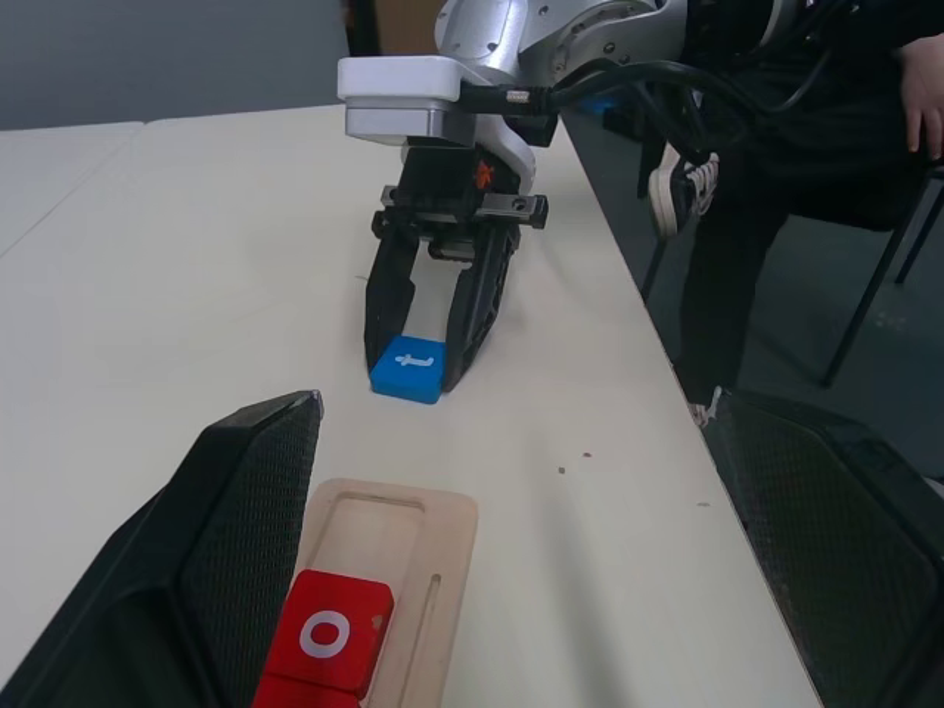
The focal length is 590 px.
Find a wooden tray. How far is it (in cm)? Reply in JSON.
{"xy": [401, 537], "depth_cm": 19.9}
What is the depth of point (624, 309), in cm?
29.5
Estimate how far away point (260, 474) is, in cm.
7.6
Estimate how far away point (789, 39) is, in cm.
27.5
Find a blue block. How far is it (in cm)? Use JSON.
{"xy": [407, 372], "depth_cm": 25.5}
